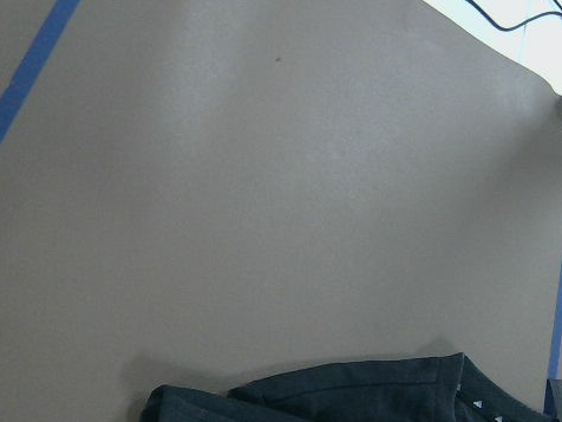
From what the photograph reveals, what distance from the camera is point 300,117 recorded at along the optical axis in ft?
1.170

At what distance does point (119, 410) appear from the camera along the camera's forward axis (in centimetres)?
27.0

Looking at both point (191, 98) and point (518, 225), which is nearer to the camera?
point (191, 98)

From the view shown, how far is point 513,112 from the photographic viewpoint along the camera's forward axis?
1.458ft

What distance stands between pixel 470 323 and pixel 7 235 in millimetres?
291

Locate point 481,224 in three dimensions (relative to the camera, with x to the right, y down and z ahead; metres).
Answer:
(0.148, 0.010, 0.401)

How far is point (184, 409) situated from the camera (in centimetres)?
27.3

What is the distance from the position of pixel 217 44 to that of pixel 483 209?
22.4cm

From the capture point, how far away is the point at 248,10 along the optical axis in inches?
14.17

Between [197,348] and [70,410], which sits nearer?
[70,410]

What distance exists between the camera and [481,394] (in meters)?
0.358

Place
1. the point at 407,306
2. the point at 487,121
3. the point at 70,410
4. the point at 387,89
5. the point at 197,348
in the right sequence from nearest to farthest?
the point at 70,410 < the point at 197,348 < the point at 407,306 < the point at 387,89 < the point at 487,121

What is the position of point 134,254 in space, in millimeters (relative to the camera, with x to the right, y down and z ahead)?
(-77, 23, 291)

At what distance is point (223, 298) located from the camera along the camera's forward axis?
0.306 metres

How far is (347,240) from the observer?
349 mm

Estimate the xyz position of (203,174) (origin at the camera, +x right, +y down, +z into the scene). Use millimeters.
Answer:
(-44, -21, 319)

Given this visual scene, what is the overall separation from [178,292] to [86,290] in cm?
4.6

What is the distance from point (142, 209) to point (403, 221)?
0.174 meters

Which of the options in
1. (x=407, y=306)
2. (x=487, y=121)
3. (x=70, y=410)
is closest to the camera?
(x=70, y=410)

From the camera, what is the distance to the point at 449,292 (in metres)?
0.373

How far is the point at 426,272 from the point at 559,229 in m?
0.146

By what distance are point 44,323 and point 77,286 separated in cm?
2.3

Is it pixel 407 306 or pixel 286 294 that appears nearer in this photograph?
pixel 286 294
